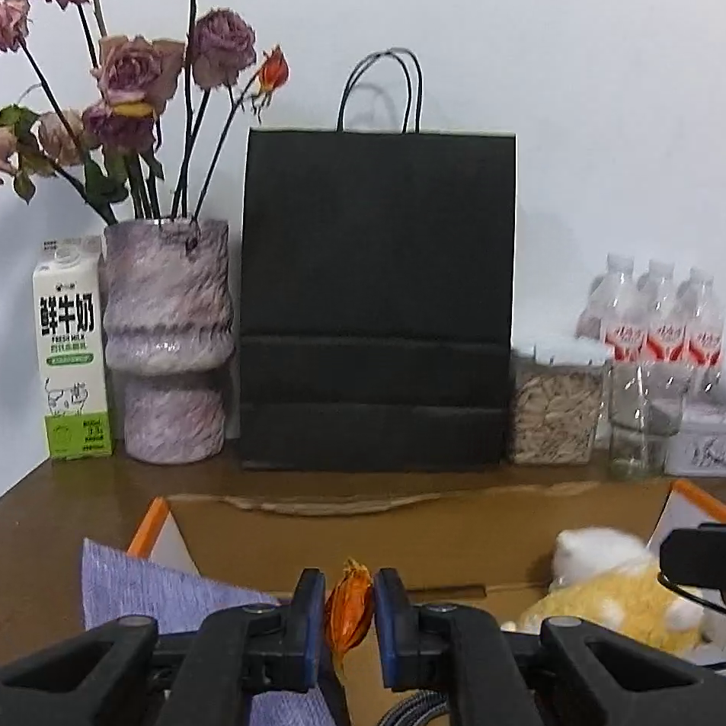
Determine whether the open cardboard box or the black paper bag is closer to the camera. The open cardboard box
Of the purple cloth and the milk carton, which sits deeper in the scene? The milk carton
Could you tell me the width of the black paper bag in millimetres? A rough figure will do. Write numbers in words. Two hundred fifty-six millimetres
